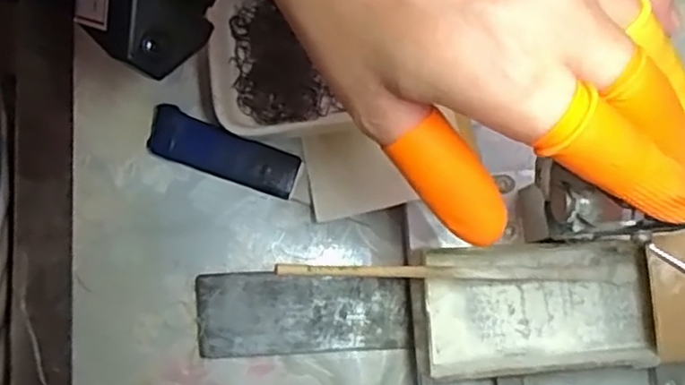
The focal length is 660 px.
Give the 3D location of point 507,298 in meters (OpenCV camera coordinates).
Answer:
(0.075, 0.048, 0.298)

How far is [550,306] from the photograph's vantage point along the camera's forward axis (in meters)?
0.30

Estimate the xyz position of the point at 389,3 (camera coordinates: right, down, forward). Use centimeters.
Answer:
(1.1, -4.5, 15.6)

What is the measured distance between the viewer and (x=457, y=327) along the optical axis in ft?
0.96

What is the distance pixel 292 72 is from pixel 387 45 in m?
0.17

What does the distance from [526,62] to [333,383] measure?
0.669ft

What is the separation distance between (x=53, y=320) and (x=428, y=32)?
23.4 centimetres

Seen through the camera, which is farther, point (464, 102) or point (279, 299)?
point (279, 299)

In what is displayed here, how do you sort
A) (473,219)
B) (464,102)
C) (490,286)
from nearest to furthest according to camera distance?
1. (464,102)
2. (473,219)
3. (490,286)

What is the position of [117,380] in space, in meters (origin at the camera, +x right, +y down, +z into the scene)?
(-0.103, 0.086, 0.302)

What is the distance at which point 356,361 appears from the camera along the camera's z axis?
0.31m

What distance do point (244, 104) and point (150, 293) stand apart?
100 mm

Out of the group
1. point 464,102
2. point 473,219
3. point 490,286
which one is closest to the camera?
point 464,102

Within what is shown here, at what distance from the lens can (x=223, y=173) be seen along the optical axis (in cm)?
31.8

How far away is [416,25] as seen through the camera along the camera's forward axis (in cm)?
15.6

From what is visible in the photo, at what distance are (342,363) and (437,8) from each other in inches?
7.95

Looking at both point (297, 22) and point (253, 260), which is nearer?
point (297, 22)

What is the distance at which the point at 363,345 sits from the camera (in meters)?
0.31

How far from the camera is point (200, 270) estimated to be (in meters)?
0.31

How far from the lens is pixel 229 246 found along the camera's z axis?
0.31 meters

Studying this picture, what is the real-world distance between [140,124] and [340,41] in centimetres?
18.2

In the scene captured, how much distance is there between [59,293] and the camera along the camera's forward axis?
12.02 inches

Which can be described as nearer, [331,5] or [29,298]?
[331,5]
